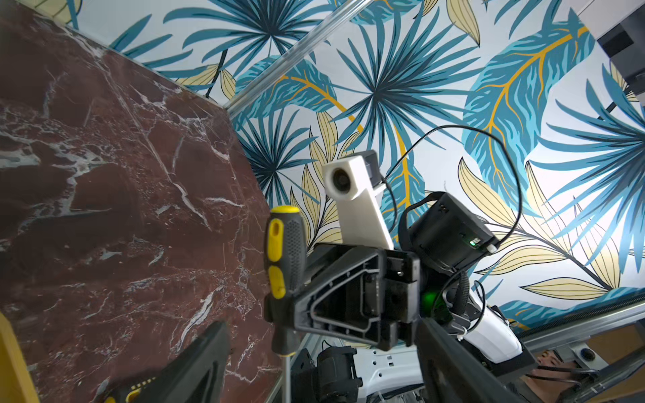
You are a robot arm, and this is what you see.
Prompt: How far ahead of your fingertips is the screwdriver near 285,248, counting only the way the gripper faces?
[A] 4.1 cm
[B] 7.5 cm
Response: A

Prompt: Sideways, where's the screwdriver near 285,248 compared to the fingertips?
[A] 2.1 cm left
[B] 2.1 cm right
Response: A

